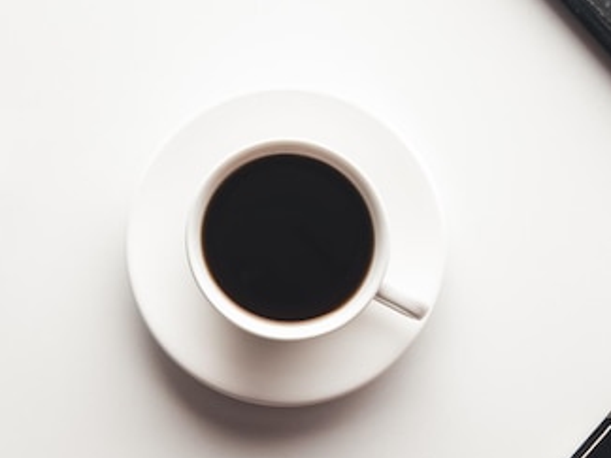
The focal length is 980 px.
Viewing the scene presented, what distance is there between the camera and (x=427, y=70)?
72 cm

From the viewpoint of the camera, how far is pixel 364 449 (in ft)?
2.32

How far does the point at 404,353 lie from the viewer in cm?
71

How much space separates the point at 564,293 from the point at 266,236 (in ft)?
0.76

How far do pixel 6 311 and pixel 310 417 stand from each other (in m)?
0.23

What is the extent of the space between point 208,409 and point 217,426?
0.05ft

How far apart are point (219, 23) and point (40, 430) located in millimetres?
324

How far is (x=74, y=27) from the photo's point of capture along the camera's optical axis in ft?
2.35

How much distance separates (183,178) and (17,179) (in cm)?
13

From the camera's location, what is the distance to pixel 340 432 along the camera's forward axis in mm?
707

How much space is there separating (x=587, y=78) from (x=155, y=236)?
332 millimetres

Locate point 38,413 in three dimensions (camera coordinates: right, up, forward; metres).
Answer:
(-0.19, -0.13, 0.71)

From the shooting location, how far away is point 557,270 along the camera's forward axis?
28.3 inches

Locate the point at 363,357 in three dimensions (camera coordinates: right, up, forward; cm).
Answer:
(4, -9, 66)

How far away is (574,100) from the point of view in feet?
2.37

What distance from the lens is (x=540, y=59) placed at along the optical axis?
721mm

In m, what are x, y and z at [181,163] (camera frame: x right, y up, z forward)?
(-0.08, 0.04, 0.67)

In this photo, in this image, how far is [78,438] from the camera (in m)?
0.71
